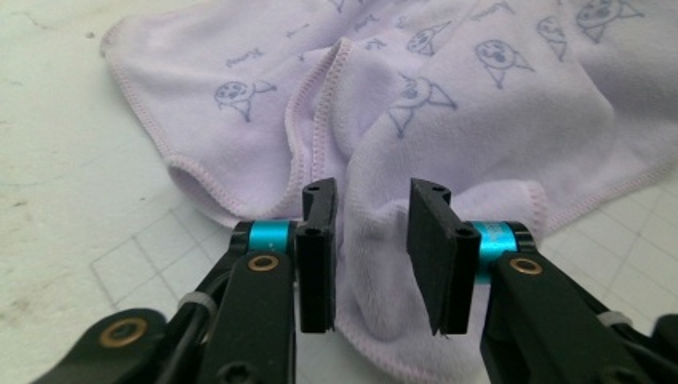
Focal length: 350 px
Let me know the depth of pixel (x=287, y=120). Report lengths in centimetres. 16.1 cm
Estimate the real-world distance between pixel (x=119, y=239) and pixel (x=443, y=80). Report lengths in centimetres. 16.4 cm
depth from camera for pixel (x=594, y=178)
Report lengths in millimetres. 185 mm
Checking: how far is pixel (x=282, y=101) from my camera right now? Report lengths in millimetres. 177 mm
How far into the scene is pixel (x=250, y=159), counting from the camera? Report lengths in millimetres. 164 mm
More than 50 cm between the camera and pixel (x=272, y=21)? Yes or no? no
